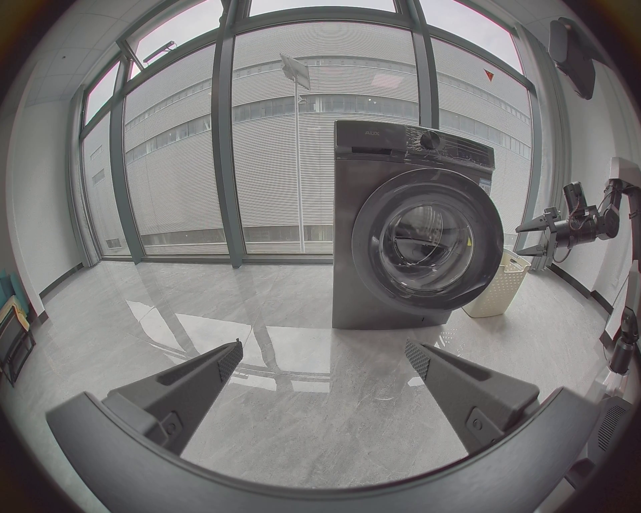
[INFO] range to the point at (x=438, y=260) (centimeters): 59
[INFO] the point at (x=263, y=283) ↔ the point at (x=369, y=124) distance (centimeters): 107
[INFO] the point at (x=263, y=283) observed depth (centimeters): 115
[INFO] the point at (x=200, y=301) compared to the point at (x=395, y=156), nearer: point at (x=395, y=156)
